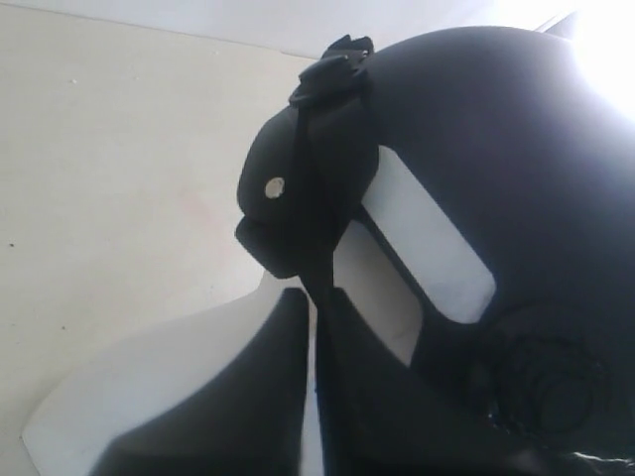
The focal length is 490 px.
What is the depth value of the surface at (37, 244)?
(A) 60.9 cm (B) 40.1 cm
B

What's the range from the camera to the surface at (502, 419)?
(A) 11.5 cm (B) 3.7 cm (C) 20.3 cm (D) 6.5 cm
A

At what distance from the camera does the surface at (189, 236) appear?
(A) 35.3 cm (B) 52.7 cm (C) 78.5 cm (D) 117.1 cm
B

the camera and the surface at (142, 168) less than 83 cm apart?
(A) No (B) Yes
B

How far does the camera sit from the surface at (81, 148)?
(A) 29.6 cm (B) 18.1 cm (C) 48.6 cm (D) 79.7 cm
C

Quick one: depth of the surface at (97, 400)?
(A) 36.5 cm (B) 57.4 cm
A

